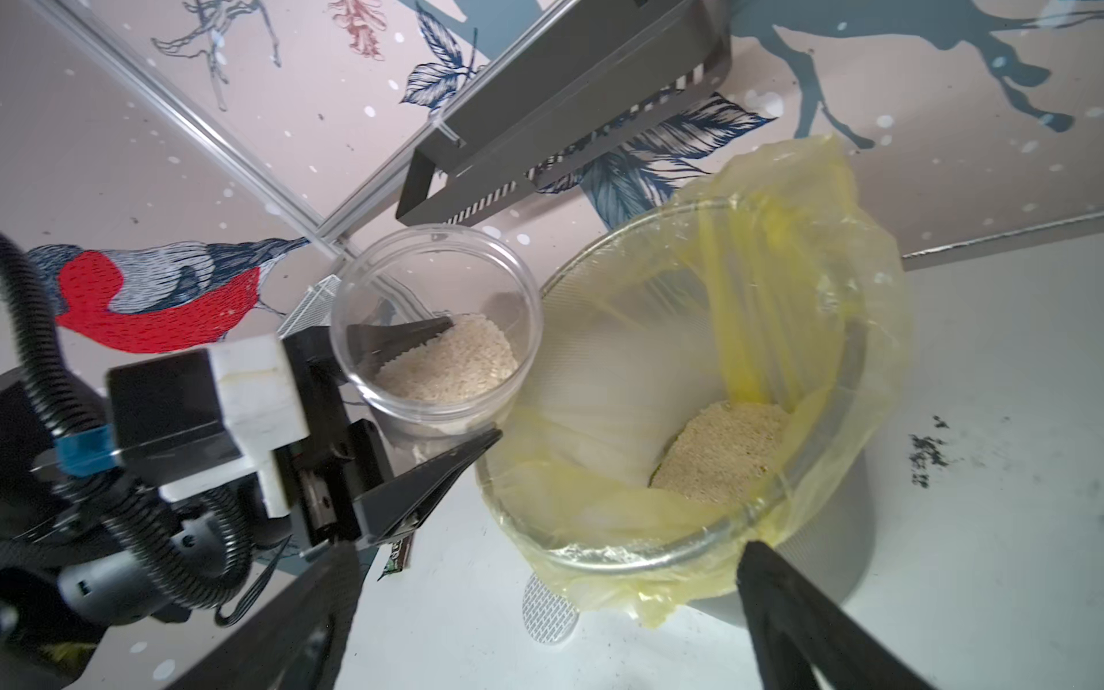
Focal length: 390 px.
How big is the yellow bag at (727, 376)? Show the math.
Actual size: about 23.9 cm
Endpoints: (498, 520), (901, 268)
Size in pixels = sqrt((901 - 498)^2 + (520 - 268)^2) = 475 px
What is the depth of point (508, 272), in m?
0.175
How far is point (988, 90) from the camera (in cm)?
35.6
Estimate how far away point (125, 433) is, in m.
0.115
